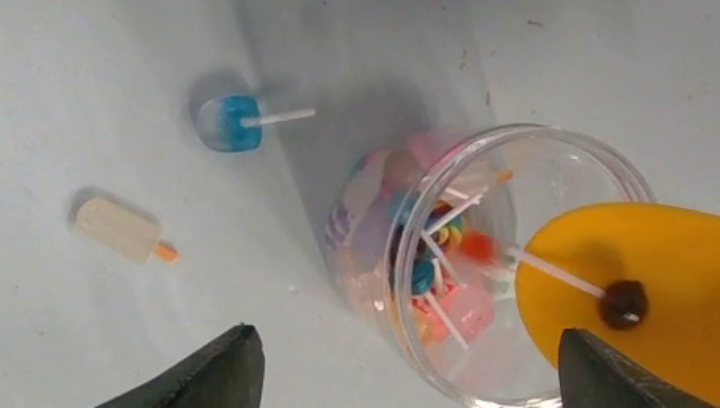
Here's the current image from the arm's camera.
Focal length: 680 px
Estimate the distance that separates the surface at (172, 151) and the surface at (157, 24). -> 0.044 meters
How far is the surface at (344, 245) from me, looking through this camera? -> 0.250 meters
What's the camera's distance to the surface at (354, 194)? -> 0.252 meters
does the surface at (514, 34) sit further than 0.7 meters away from the lens
(Y/N) -> N
the depth at the surface at (183, 130)? -> 0.254 meters
What's the distance to the surface at (172, 151) from the camera position? -> 0.253 meters
How far away does the surface at (157, 24) sit from the point where this was shot? -> 0.249 meters
Let me know the depth of the surface at (308, 243). -> 0.268 meters
